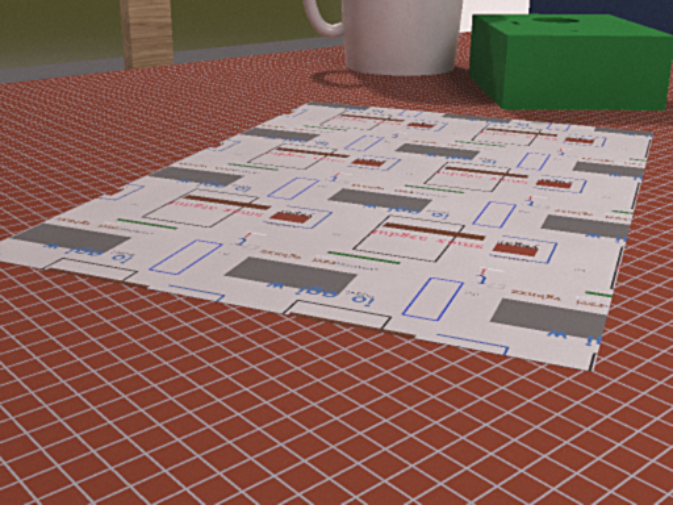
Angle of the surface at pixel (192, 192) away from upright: 90 degrees
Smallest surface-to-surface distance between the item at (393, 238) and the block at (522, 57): 2.7 cm
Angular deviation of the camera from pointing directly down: 69 degrees
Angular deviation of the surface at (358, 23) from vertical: 4 degrees
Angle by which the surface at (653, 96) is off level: 90 degrees
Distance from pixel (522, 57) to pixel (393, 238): 25.5 cm
